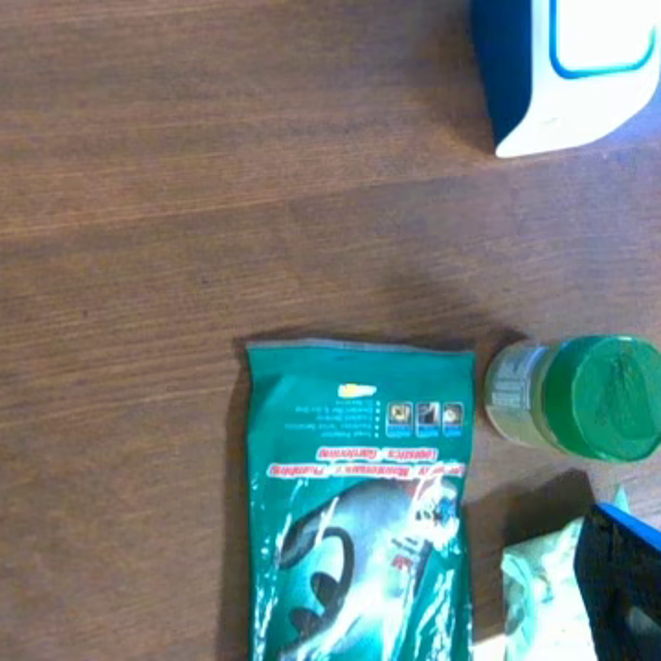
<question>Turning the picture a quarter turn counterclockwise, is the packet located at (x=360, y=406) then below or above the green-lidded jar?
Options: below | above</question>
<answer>below</answer>
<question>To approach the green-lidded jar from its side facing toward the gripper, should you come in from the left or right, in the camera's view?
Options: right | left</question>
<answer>left</answer>
